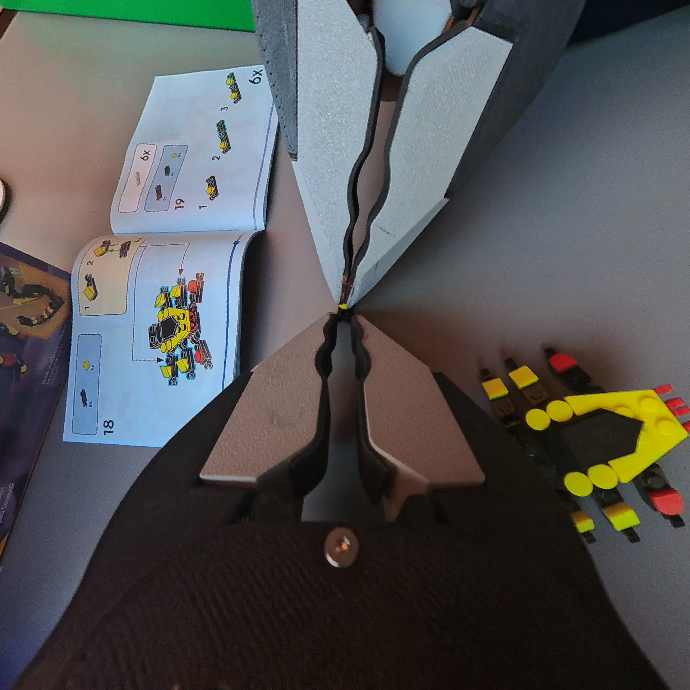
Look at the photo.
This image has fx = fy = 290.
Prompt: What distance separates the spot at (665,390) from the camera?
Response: ~100 mm

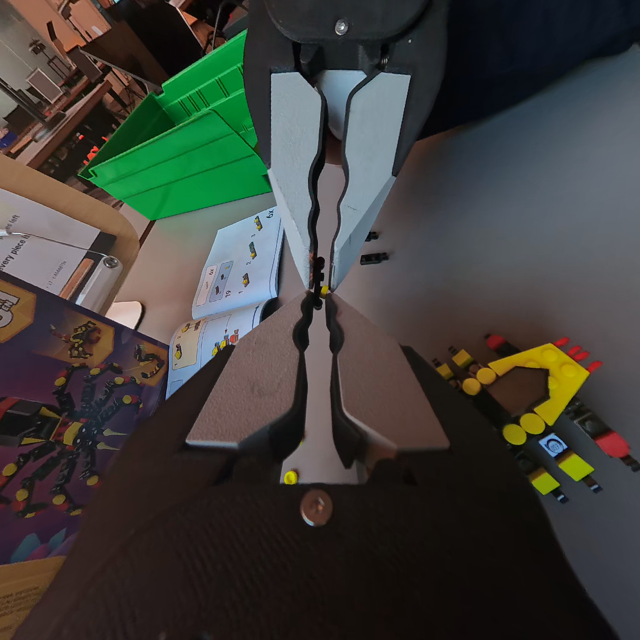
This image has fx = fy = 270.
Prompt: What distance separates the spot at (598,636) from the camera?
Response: ~39 mm

